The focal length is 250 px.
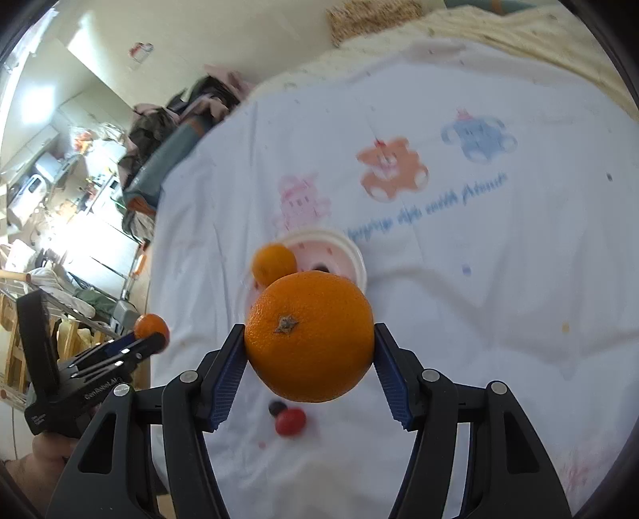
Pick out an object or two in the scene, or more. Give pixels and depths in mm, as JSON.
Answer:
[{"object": "dark grape", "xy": [276, 408], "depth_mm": 246}, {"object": "red grape", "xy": [290, 421], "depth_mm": 221}, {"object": "bowl", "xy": [354, 256], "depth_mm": 293}]

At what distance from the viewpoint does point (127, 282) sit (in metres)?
2.03

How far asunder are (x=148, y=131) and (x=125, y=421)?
97.2 cm

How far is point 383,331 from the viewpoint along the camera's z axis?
9.9 centimetres

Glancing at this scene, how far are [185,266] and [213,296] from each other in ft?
0.46

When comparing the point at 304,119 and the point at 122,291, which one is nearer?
the point at 304,119

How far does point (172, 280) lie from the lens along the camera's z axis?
47.1 cm

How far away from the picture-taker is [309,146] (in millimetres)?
475

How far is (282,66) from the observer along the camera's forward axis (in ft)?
3.65

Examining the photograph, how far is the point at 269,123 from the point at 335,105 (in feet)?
0.62

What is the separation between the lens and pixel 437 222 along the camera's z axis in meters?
0.27

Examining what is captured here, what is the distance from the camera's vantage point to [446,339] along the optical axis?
0.20m

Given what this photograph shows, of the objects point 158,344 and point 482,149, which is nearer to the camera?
point 158,344

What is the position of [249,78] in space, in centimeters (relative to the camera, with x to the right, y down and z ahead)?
(-36.4, -111.9, 112.5)

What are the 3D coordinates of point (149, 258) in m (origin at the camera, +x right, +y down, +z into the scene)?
(-1.601, -0.073, 2.078)

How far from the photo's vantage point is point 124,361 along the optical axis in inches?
5.90

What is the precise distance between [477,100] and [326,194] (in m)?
0.36

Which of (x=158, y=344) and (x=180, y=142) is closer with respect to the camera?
(x=158, y=344)
